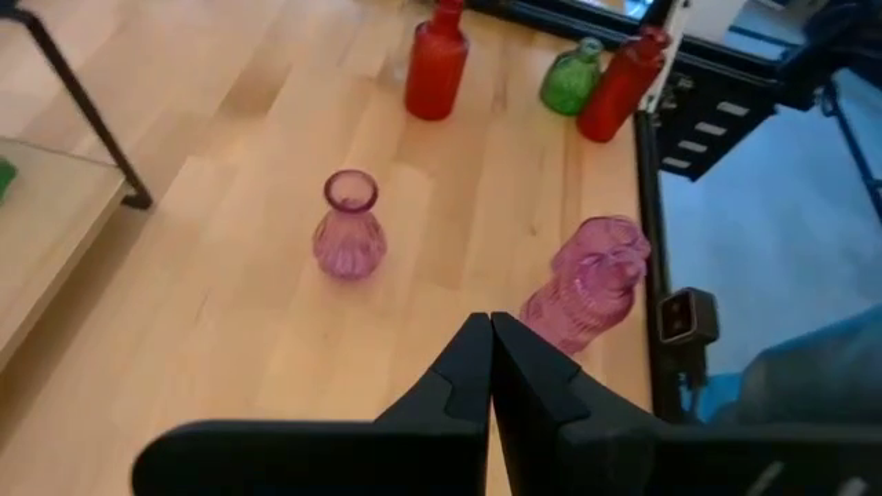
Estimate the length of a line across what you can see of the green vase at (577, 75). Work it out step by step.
Real size ≈ 5.7 cm
Endpoints: (553, 63), (595, 85)
Size in the image = sqrt((595 - 553)^2 + (85 - 63)^2) = 47 px
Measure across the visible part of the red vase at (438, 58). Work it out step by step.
Real size ≈ 5.5 cm
Endpoints: (411, 53), (463, 64)
Size in the image = sqrt((463 - 411)^2 + (64 - 53)^2) = 53 px
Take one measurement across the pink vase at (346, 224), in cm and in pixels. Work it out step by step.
Real size ≈ 4.5 cm
Endpoints: (320, 224), (378, 224)
Size in the image = 378 - 320 = 58 px
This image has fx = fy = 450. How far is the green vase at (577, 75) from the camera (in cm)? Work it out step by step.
Depth = focal length * real size / size in the image = 450 * 5.7 / 47 = 54.6 cm
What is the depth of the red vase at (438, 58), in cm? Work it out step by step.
Depth = focal length * real size / size in the image = 450 * 5.5 / 53 = 46.7 cm
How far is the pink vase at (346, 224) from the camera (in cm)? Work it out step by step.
Depth = focal length * real size / size in the image = 450 * 4.5 / 58 = 34.9 cm
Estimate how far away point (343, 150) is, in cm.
46.8
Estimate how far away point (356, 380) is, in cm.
35.7
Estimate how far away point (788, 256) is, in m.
1.77
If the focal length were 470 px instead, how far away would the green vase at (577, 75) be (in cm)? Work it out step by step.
Depth = focal length * real size / size in the image = 470 * 5.7 / 47 = 57.0 cm
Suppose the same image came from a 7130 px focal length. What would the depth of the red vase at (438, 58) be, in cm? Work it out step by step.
Depth = focal length * real size / size in the image = 7130 * 5.5 / 53 = 739.9 cm
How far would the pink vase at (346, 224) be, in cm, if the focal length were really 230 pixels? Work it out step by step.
Depth = focal length * real size / size in the image = 230 * 4.5 / 58 = 17.8 cm
